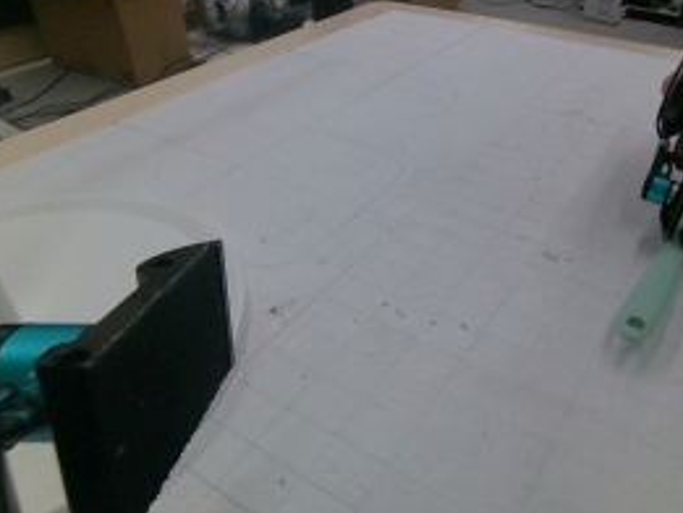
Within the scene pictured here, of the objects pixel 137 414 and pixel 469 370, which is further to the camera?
pixel 469 370

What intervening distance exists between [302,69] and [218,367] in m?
0.478

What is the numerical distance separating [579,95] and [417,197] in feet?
0.727

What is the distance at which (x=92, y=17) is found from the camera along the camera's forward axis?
2.203 metres

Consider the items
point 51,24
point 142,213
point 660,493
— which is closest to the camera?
point 660,493

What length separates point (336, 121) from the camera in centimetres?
43.8

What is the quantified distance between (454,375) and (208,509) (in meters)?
0.106

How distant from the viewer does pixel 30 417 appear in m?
0.073

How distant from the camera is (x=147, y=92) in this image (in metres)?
0.498

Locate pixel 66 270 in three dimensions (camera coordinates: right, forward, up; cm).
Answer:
(-13.3, 29.4, -0.7)

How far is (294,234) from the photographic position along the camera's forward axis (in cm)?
32.4

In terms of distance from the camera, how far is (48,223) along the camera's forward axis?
32.6 centimetres

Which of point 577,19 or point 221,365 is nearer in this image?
point 221,365

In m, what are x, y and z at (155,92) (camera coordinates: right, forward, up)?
(-0.155, 0.497, 0.139)

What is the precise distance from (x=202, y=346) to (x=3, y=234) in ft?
0.922

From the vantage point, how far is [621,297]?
0.879ft

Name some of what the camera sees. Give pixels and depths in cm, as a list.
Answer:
- mint-green handle (652, 286): 25.8 cm

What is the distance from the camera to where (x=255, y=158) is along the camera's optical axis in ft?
1.303
